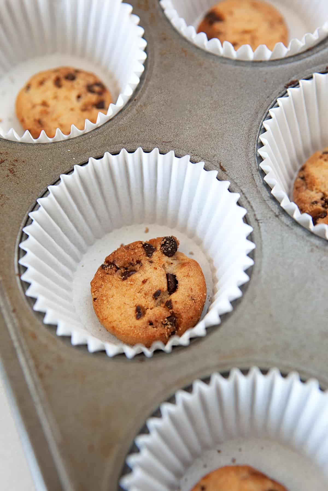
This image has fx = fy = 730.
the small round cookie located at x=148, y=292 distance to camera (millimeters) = 241
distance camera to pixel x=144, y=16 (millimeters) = 280
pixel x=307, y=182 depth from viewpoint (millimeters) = 265
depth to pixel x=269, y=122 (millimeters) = 253
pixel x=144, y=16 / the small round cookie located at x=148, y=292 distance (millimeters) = 111
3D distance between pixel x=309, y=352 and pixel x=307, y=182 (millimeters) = 72
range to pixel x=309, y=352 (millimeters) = 219
